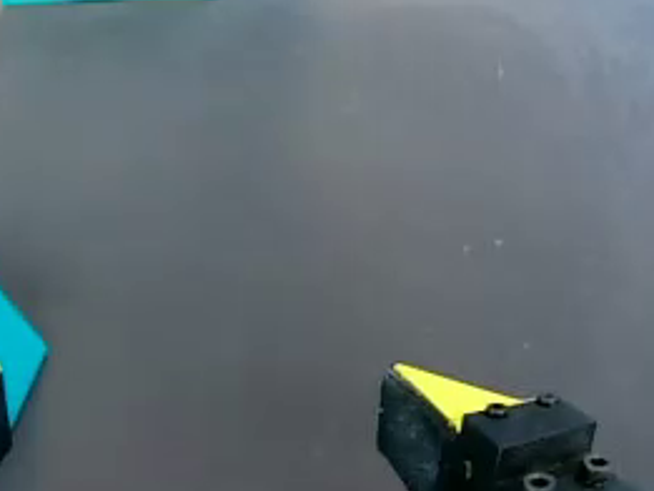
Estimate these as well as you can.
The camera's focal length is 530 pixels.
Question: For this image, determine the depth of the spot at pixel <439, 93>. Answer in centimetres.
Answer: 43

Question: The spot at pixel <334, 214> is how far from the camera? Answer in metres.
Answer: 0.36

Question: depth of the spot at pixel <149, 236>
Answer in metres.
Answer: 0.34

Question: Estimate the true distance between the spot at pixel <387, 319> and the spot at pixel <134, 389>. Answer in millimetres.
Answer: 153

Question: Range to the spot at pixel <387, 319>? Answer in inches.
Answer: 13

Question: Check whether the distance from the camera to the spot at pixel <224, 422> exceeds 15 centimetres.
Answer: yes

